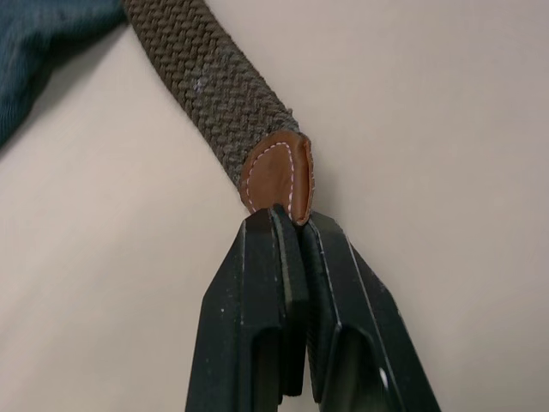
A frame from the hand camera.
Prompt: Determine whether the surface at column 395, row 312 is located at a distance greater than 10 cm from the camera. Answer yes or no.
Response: No

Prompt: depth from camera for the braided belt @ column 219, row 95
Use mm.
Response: About 133 mm

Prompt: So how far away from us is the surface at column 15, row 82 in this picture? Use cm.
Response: About 16.8 cm

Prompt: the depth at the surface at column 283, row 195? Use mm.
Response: About 92 mm

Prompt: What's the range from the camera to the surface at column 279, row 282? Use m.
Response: About 0.062 m

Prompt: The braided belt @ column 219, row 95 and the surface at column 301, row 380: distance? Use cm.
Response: About 10.6 cm

